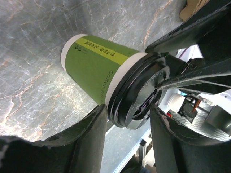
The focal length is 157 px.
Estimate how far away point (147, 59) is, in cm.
14.2
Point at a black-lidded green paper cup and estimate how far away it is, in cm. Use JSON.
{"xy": [93, 68], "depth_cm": 15.8}
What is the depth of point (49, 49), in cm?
18.0
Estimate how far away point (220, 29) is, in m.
0.171
